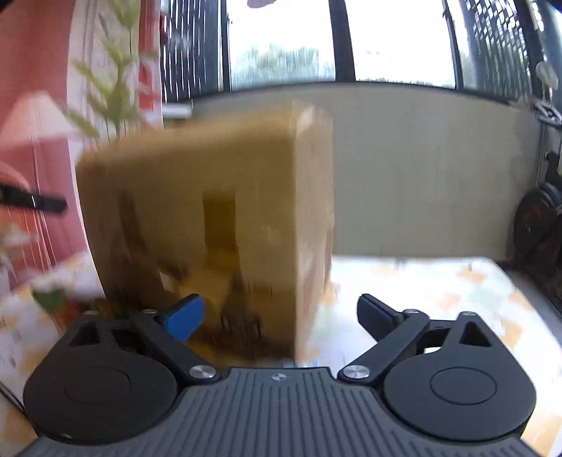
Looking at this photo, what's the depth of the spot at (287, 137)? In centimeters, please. 16.4 centimeters
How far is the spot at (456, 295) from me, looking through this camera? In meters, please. 0.313 meters
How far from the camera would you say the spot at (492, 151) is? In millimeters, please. 1101 millimeters
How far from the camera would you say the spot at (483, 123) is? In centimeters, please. 106.4 centimeters
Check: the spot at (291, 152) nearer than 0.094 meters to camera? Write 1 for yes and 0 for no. 0
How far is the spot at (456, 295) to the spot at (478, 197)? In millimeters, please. 1331 millimeters
